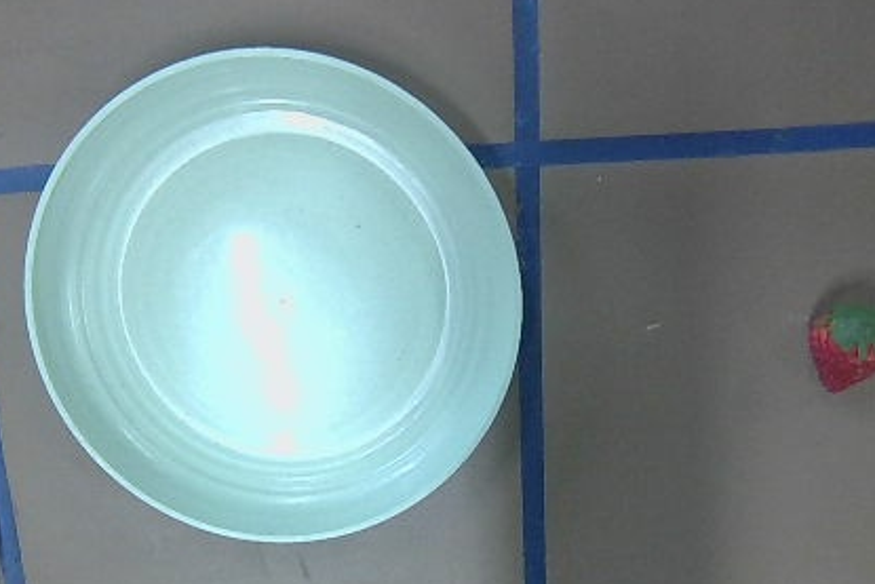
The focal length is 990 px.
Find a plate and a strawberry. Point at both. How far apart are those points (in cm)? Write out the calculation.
Plate: at (273, 262), depth ≈ 40.1 cm
Strawberry: at (848, 336), depth ≈ 38.5 cm
Gap across the image ≈ 22.9 cm
Depth gap = 40.1 − 38.5 = 1.6 cm
Distance = √(gap across the image² + depth gap²) = √(22.9² + 1.6²) = 23.0 cm
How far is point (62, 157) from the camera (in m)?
0.37
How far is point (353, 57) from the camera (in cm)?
38.6
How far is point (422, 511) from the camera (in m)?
0.44
